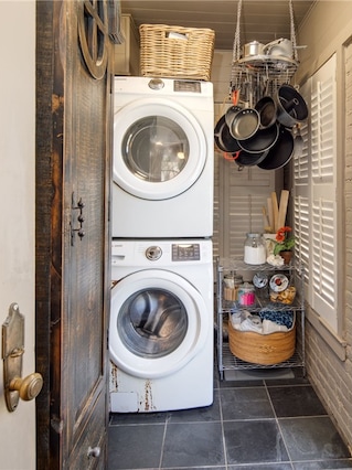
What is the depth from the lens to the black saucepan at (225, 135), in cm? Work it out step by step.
Edges: (220, 117), (237, 152)
Actual size parallel to the image plane ≈ 27.3 cm
Apparent size = √((237 − 220)² + (152 − 117)²) = 39 px
Focal length ≈ 360 px
Depth = focal length × actual size ÷ apparent size = 360 × 27.3 ÷ 39 = 252.0 cm
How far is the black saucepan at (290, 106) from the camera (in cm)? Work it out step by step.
Edges: (290, 85), (290, 127)
Actual size parallel to the image plane ≈ 26.6 cm
Apparent size = 127 − 85 = 42 px
Depth = focal length × actual size ÷ apparent size = 360 × 26.6 ÷ 42 = 228.0 cm
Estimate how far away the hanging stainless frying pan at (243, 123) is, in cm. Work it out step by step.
Edges: (244, 108), (244, 140)
Actual size parallel to the image plane ≈ 21.2 cm
Apparent size = 140 − 108 = 32 px
Depth = focal length × actual size ÷ apparent size = 360 × 21.2 ÷ 32 = 238.5 cm
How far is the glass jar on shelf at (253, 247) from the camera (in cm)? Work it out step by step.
Edges: (254, 233), (254, 265)
Actual size parallel to the image plane ≈ 22.8 cm
Apparent size = 265 − 233 = 32 px
Depth = focal length × actual size ÷ apparent size = 360 × 22.8 ÷ 32 = 256.5 cm
